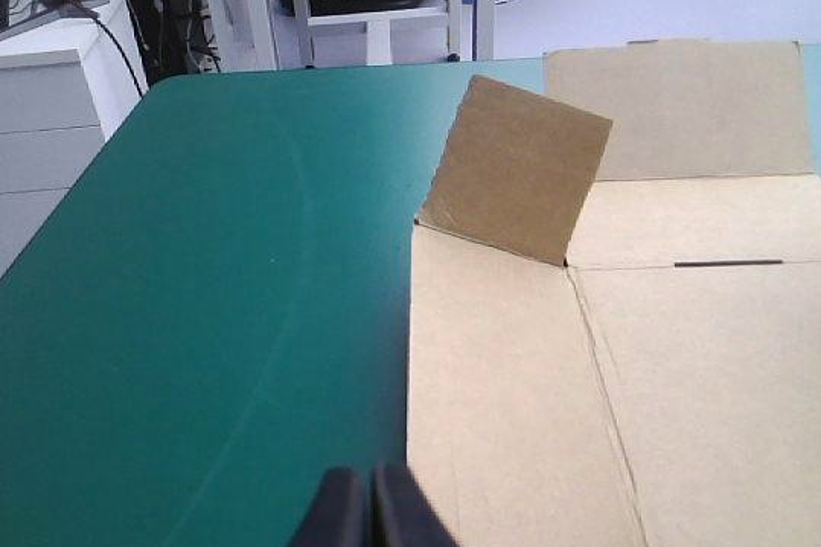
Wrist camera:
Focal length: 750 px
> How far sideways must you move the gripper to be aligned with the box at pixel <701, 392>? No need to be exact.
16cm to the right
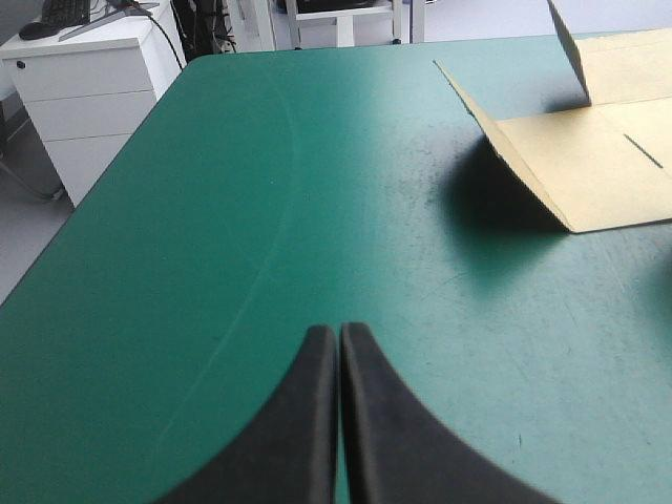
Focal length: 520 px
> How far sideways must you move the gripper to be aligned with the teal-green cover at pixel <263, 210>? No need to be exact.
6cm to the left
